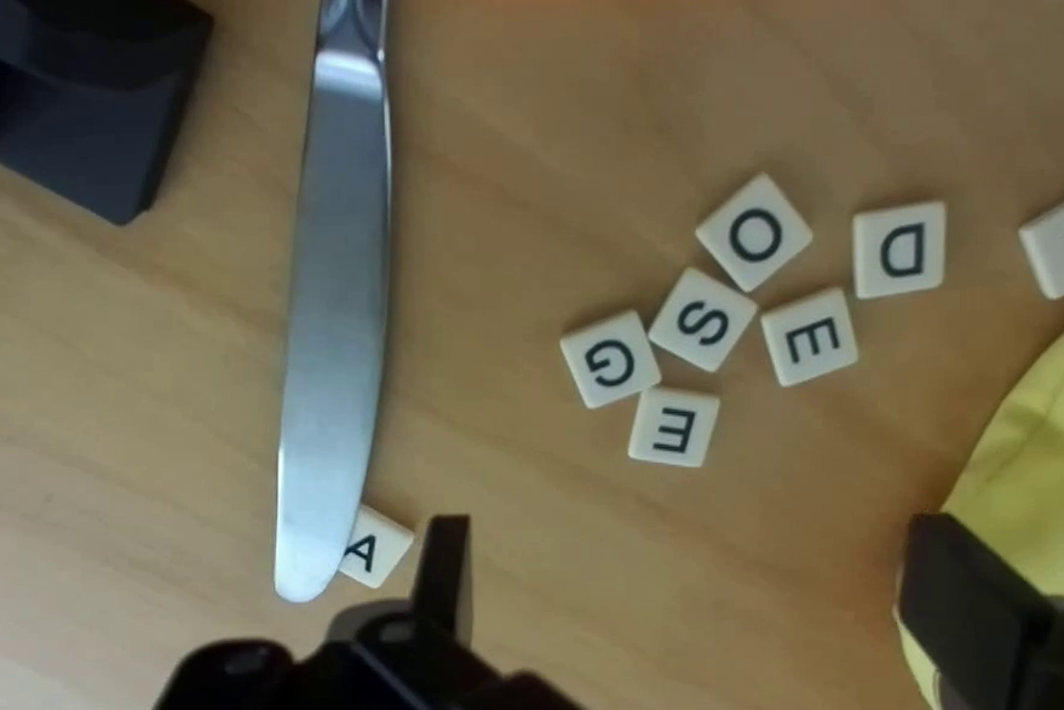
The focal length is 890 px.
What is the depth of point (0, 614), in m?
0.238
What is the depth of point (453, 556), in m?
0.140
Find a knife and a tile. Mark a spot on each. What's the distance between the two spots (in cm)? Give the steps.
Knife: at (335, 335), depth ≈ 19.9 cm
Tile: at (755, 234), depth ≈ 19.0 cm
Difference in the image plane ≈ 9.4 cm
Depth difference = 19.9 − 19.0 = 0.9 cm
Straight-line distance = √(difference in the image plane² + depth difference²) = √(9.4² + 0.9²) = 9.4 cm
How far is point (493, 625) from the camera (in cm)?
24.1
